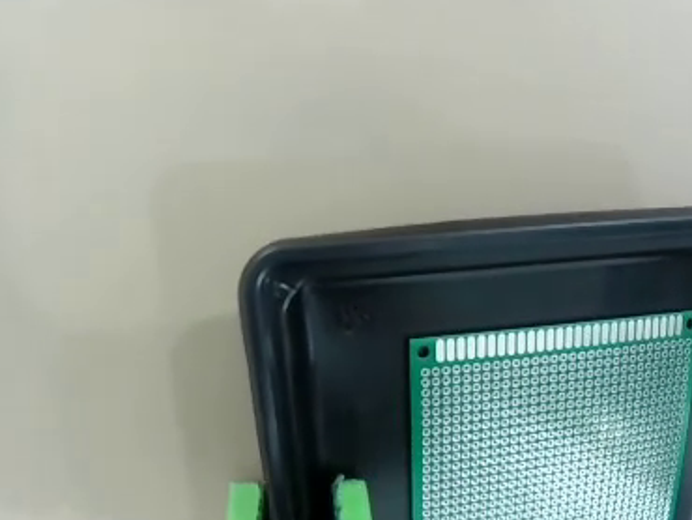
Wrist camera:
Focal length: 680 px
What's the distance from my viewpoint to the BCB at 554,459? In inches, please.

Approximately 6.5 in.

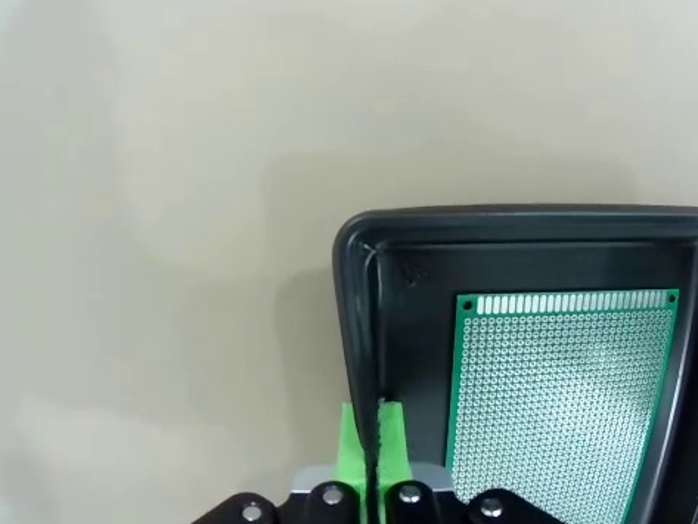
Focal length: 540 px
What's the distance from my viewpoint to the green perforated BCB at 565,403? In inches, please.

Approximately 6.0 in.

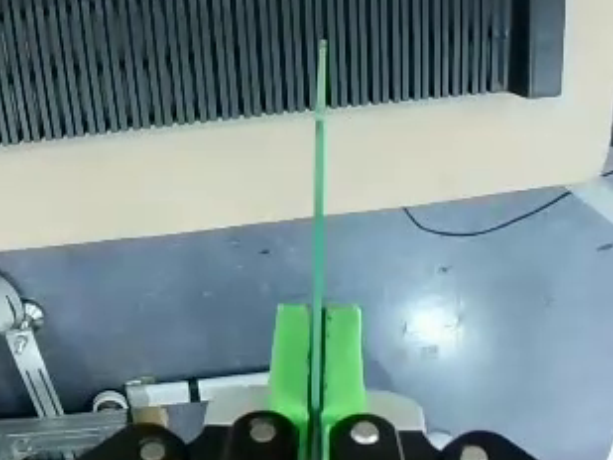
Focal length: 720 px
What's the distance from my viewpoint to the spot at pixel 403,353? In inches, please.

Approximately 70.9 in.

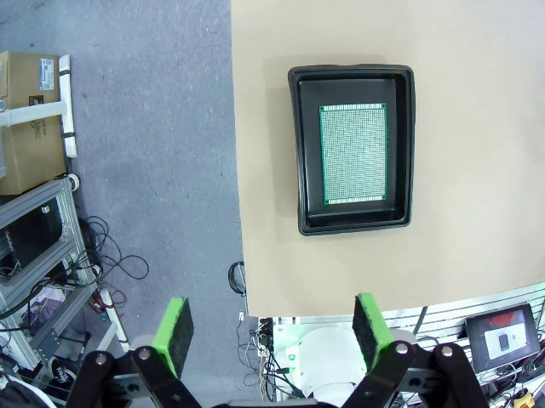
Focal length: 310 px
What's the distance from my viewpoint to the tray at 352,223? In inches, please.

Approximately 14.2 in.

